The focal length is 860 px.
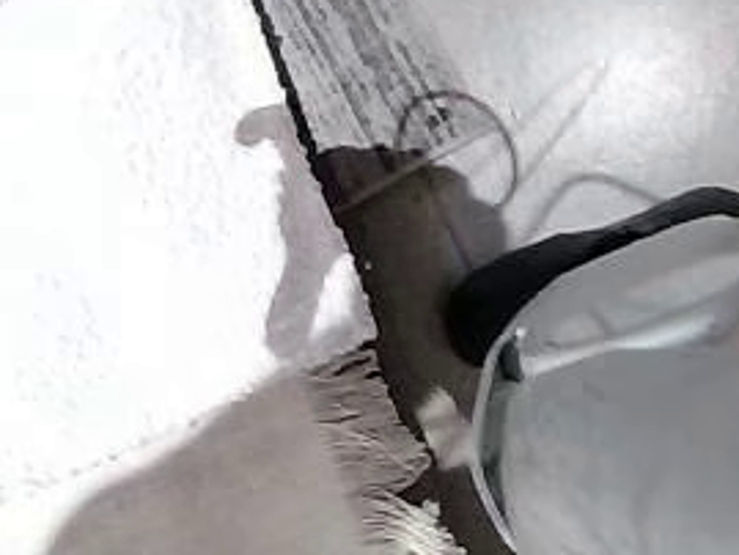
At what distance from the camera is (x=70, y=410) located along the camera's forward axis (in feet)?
1.166

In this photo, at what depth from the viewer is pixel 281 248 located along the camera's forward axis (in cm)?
40.8

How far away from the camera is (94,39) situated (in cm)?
38.2

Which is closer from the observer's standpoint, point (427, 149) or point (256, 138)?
point (256, 138)

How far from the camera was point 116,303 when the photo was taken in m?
0.370

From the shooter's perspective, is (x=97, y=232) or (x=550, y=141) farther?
(x=550, y=141)

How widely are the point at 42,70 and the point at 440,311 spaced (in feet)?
1.115

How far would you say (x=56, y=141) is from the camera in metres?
0.367

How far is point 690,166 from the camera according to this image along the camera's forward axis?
646mm

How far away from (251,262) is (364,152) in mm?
230

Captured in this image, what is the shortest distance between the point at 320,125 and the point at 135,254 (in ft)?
0.825

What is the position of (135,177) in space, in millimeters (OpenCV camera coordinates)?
(-103, -45, 381)

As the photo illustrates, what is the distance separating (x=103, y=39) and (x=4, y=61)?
48mm

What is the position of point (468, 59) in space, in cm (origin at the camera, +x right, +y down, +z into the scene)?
(6.8, -15.3, 62.5)

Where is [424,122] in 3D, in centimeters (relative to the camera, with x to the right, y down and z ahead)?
(3.8, -10.8, 62.2)

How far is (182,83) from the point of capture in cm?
39.8

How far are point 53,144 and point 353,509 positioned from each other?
0.210 meters

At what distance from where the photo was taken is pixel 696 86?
641 millimetres

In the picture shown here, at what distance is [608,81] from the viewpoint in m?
0.637

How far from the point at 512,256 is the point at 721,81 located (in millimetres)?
179

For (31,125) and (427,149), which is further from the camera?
(427,149)
